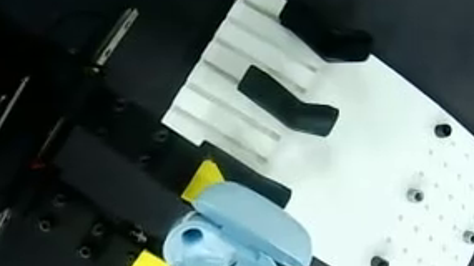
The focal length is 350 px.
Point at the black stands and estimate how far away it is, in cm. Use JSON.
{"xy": [286, 103], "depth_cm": 22.7}
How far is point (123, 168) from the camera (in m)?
0.26
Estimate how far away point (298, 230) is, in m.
0.12
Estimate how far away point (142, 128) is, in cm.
13.8
